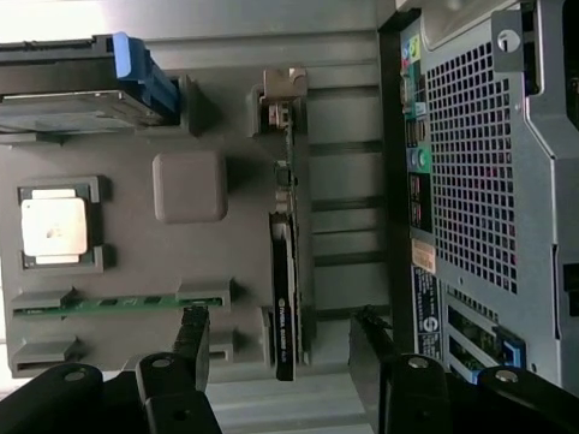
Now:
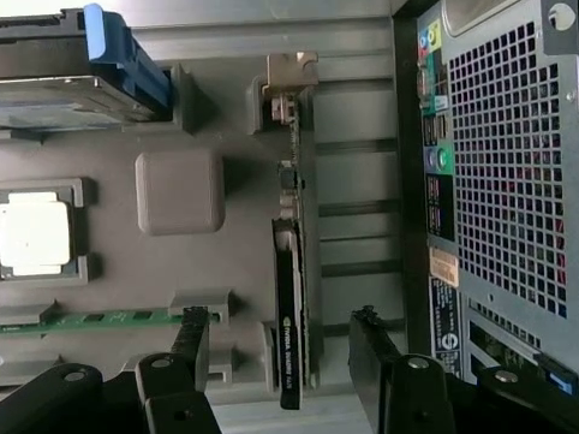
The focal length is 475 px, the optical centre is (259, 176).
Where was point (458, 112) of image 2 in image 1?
[434, 117]
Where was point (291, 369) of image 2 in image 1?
[285, 344]
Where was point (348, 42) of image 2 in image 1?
[339, 53]
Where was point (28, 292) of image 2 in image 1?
[49, 279]
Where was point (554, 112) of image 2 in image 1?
[506, 119]
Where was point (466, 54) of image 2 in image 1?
[440, 66]
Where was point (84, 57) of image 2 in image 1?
[112, 75]
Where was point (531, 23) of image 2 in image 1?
[489, 43]
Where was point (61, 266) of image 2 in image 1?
[79, 255]
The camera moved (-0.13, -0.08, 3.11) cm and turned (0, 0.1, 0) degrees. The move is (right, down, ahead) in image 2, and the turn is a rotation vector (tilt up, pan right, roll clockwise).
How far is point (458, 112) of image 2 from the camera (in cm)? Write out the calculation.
Same point in image 1: (434, 117)
Lens distortion: small
Without the rotation = (434, 117) rotated by (0, -0.1, 0) degrees = (433, 117)
Disparity in x = 433 − 458 = -25 px
Pixels from centre = 433 − 259 = 174 px
Depth = (focal length × move right − pixels from centre × move ahead) ÷ disparity = (475 × (-0.13) − 174 × 3.11) ÷ (-25) = (-61.75 − 541.14) ÷ (-25) = -602.89 ÷ (-25) = 24.1 cm
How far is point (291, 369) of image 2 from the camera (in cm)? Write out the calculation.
Same point in image 1: (285, 344)
Lens distortion: small
Without the rotation = (285, 344) rotated by (0, -0.1, 0) degrees = (284, 344)
Disparity in y = 344 − 369 = -25 px
Pixels from centre = 344 − 176 = 168 px
Depth = (focal length × move down − pixels from centre × move ahead) ÷ disparity = (475 × (-0.08) − 168 × 3.11) ÷ (-25) = (-38 − 522.48) ÷ (-25) = -560.48 ÷ (-25) = 22.4 cm
